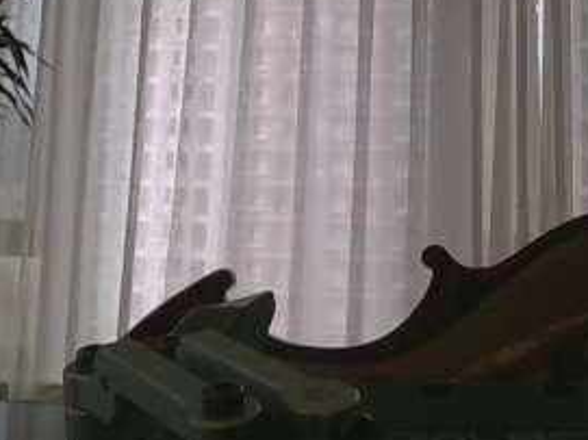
the spot at (137,237) depth:
2.97 m
the spot at (469,1) depth:
2.68 m
the spot at (467,133) depth:
2.67 m
the spot at (543,337) depth:
1.82 m
the spot at (42,66) depth:
3.09 m
